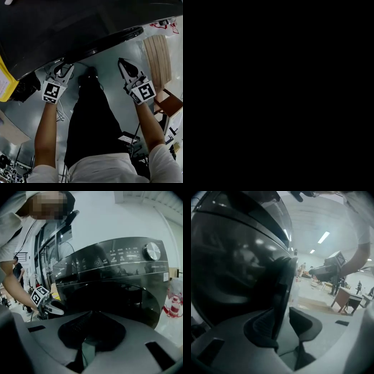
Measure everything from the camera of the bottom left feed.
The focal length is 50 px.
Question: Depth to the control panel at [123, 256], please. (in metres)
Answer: 0.151

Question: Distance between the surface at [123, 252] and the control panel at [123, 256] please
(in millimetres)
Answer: 15

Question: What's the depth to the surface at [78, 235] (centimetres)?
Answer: 98.6

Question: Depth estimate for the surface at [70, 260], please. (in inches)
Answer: 9.4

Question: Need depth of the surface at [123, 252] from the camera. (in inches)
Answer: 5.8

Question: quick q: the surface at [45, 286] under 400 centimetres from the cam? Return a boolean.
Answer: True

